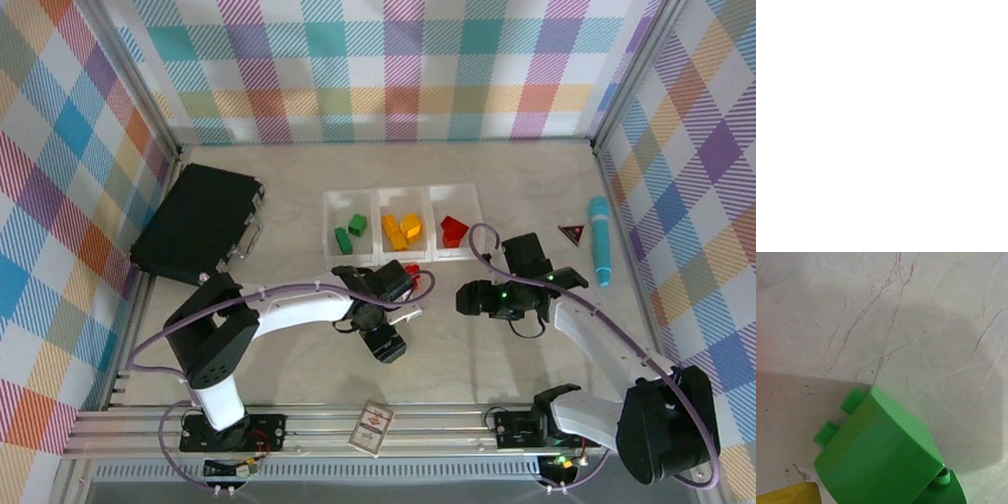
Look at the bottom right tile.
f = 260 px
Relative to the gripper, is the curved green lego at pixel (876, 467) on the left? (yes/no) yes
